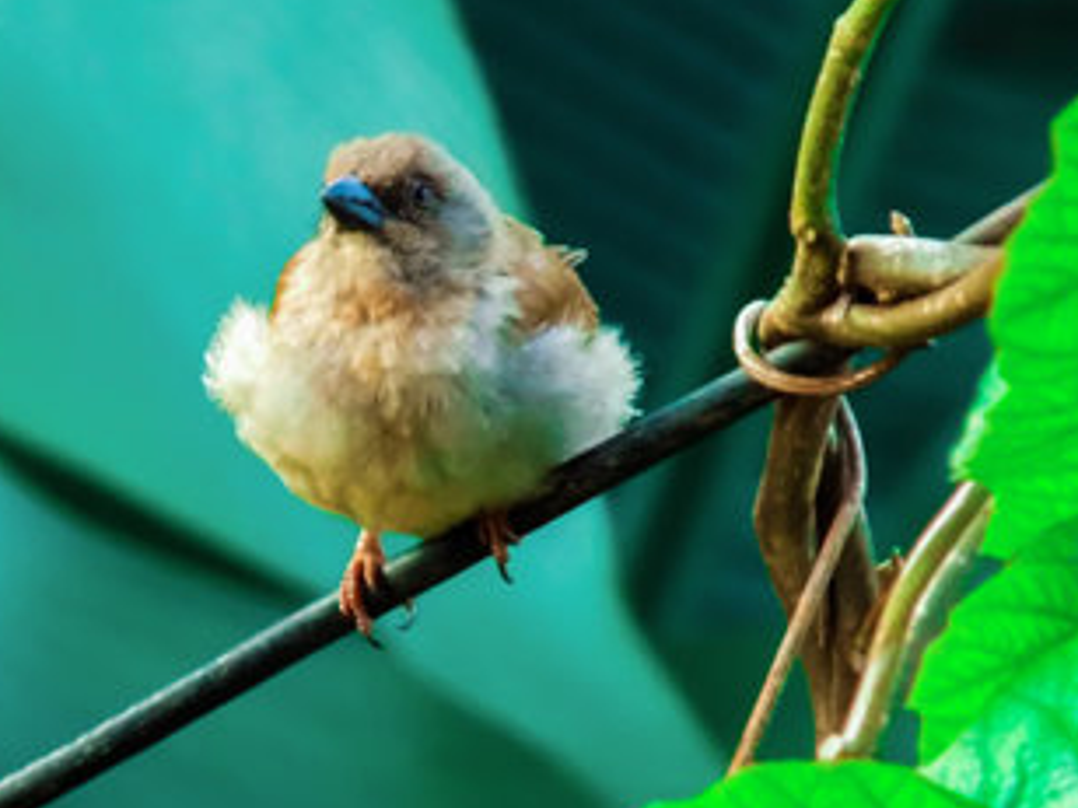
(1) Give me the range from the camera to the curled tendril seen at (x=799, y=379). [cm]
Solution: 41.6 cm
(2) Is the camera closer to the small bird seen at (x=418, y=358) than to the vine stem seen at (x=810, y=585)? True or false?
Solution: false
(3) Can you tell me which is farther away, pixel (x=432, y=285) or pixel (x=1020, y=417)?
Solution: pixel (x=432, y=285)
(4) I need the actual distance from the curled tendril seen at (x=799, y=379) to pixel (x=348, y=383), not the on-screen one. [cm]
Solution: 16.5 cm
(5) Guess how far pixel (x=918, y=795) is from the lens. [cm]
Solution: 35.8 cm
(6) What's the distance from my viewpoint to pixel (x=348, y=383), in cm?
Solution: 57.0 cm
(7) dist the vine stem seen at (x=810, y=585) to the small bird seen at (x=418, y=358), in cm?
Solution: 14.9 cm
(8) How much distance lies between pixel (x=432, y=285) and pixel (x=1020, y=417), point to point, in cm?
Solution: 22.7 cm
